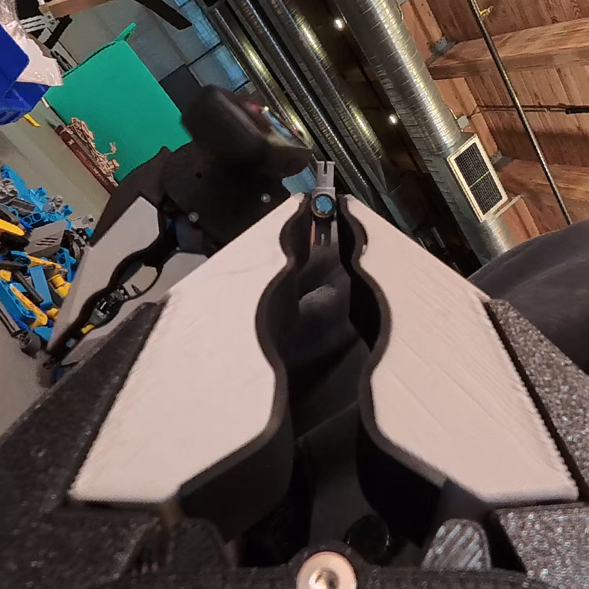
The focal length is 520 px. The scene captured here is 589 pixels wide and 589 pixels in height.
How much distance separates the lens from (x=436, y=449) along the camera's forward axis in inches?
2.76

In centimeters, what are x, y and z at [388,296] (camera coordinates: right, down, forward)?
(1.8, 0.0, 9.6)

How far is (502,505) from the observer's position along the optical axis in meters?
0.064

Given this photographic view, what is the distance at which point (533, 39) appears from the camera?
3251 millimetres

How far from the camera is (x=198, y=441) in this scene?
7.3cm

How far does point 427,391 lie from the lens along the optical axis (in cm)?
7.8

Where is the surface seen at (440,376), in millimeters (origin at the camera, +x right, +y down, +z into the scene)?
(23, 12, 80)

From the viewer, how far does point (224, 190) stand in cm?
30.6

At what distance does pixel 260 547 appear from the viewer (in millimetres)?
341

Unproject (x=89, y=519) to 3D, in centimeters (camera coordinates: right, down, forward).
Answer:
(-2.4, 2.6, 6.6)

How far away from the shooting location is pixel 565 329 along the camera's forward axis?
0.298 m

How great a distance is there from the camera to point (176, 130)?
1.439 m
